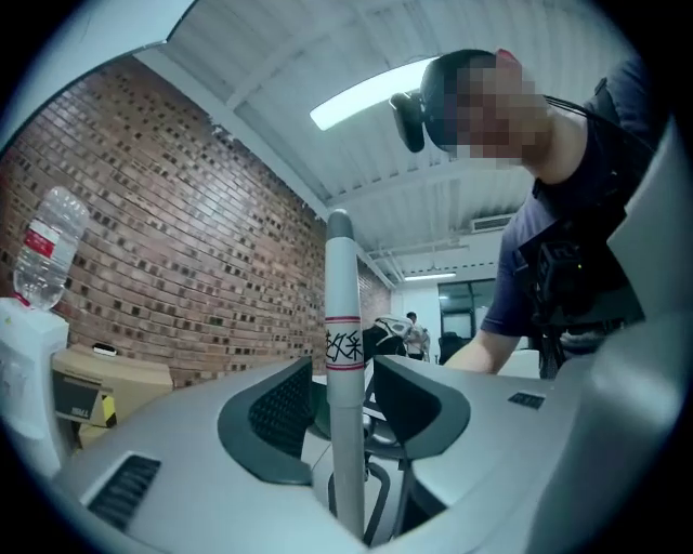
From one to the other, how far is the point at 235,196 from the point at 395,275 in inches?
153.90

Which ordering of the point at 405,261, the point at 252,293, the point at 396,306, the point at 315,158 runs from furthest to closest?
the point at 396,306, the point at 405,261, the point at 315,158, the point at 252,293

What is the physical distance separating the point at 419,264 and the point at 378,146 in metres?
3.13

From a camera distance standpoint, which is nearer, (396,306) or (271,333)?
(271,333)

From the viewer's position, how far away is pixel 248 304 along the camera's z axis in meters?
1.10

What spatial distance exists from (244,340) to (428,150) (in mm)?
2500

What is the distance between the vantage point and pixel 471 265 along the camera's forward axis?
12.603 ft

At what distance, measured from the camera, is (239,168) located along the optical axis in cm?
107.9

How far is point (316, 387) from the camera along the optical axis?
114.9 cm

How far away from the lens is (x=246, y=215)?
113.7 centimetres

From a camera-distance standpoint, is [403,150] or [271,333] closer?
[271,333]

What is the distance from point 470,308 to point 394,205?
3879 mm

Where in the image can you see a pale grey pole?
(343,324)

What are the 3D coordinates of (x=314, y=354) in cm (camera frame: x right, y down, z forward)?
(-26.5, 90.1, 165.2)

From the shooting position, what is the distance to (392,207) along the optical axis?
2.30 metres

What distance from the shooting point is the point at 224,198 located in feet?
3.22

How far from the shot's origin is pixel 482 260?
137.44 inches

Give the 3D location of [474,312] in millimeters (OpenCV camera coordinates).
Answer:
(3810, 1144, 3752)
